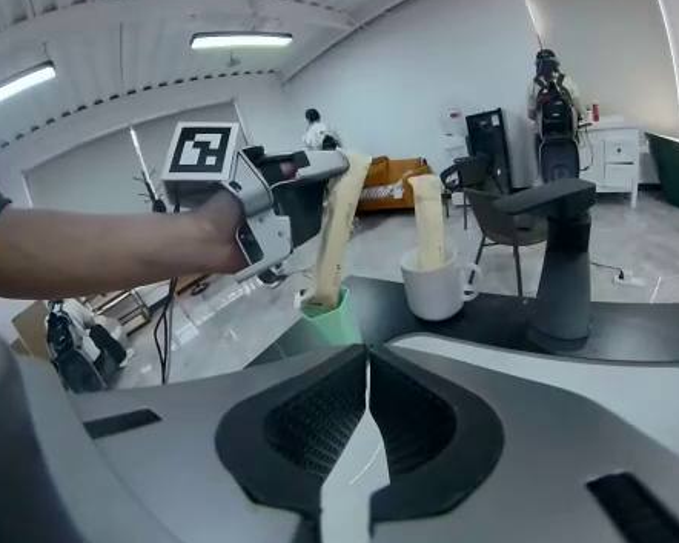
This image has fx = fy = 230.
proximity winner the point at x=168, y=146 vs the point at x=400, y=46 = The point at x=400, y=46.
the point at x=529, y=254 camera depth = 135 cm.
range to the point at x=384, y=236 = 252 cm.
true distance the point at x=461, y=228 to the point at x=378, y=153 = 183 cm.
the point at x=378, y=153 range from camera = 311 cm.
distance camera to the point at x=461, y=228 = 205 cm.
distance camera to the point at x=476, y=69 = 166 cm.
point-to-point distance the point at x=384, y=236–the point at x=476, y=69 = 220 cm.
